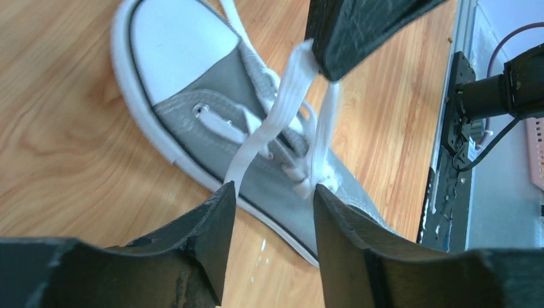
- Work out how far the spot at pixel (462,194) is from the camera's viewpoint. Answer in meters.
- 0.435m
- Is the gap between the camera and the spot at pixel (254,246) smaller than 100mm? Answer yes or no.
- No
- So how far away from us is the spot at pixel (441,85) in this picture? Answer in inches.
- 17.5in
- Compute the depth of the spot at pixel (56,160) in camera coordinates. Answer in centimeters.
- 15.1cm
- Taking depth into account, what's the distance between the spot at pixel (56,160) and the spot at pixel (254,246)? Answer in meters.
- 0.140m
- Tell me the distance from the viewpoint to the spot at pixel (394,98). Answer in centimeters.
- 35.8cm
